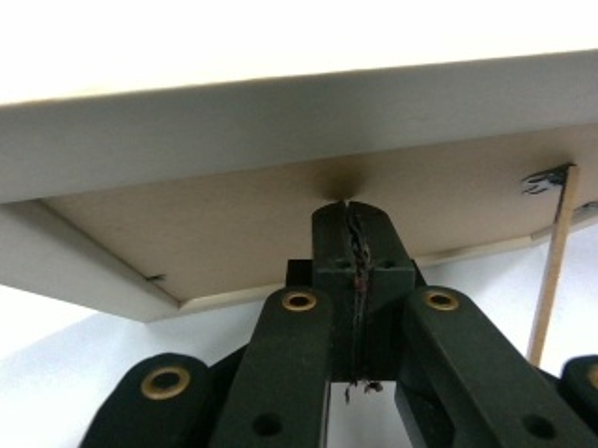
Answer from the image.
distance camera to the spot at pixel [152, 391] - 2 in
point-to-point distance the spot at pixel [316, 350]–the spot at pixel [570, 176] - 5 in
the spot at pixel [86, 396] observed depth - 8 in
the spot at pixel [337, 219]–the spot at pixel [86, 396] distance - 7 in
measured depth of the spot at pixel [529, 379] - 2 in
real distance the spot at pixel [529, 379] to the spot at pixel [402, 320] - 1 in
